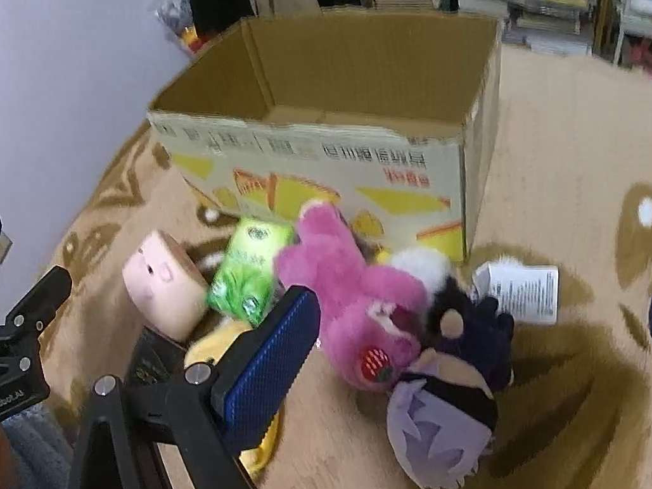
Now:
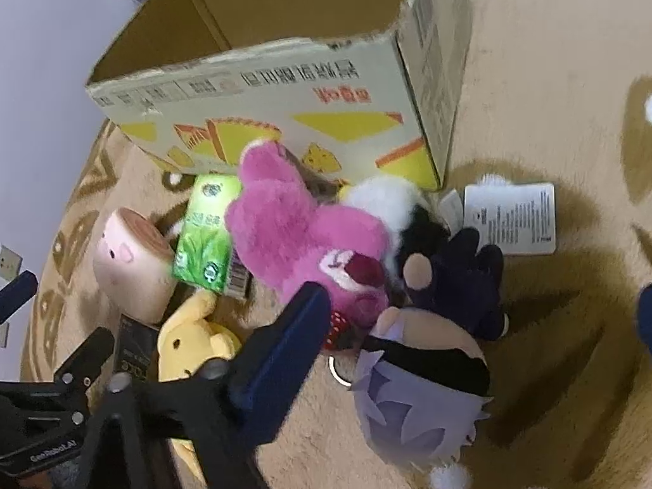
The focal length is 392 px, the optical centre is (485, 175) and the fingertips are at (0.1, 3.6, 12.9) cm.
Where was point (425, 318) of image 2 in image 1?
[455, 360]
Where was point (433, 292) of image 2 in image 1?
[460, 342]
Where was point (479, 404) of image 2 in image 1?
[487, 438]
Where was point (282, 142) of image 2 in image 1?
[337, 205]
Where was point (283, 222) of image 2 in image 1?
[341, 273]
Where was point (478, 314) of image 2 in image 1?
[492, 366]
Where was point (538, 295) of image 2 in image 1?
[539, 356]
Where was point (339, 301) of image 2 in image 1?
[383, 342]
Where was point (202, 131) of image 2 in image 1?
[261, 181]
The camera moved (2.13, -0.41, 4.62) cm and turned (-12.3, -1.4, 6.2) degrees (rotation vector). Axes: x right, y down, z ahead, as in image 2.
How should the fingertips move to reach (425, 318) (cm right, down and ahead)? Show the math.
Match in image 1: (455, 360)
Lens distortion: large, but it has little effect on this depth
Without the rotation = (455, 360) rotated by (12.3, 1.4, -6.2) degrees = (481, 267)
Disparity in x = 481 - 425 = 56 px
Pixels from centre = 481 - 485 = -4 px
Depth = (focal length × move right - pixels from centre × move ahead) / disparity = (392 × 2.13 - (-4) × 4.62) / 56 = (834.96 - (-18.48)) / 56 = 853.44 / 56 = 15.2 cm
Right of the camera ≈ -2.4 cm
Down from the camera ≈ 5.8 cm
Offset = (right, down, depth) - fingertips = (-2.4, 5.8, 15.2) - (0.1, 3.6, 12.9) = (-2.5, 2.2, 2.3) cm
Would closing now pinch that exact spot? no
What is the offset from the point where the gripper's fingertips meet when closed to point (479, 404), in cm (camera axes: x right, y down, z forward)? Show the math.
Match in image 1: (487, 438)
Lens distortion: too large to triangulate
Depth by eye ≈ 14.5 cm
Right of the camera ≈ -0.3 cm
Down from the camera ≈ 9.6 cm
Offset = (right, down, depth) - fingertips = (-0.3, 9.6, 14.5) - (0.1, 3.6, 12.9) = (-0.4, 6.0, 1.6) cm
Would closing now pinch that exact spot? no
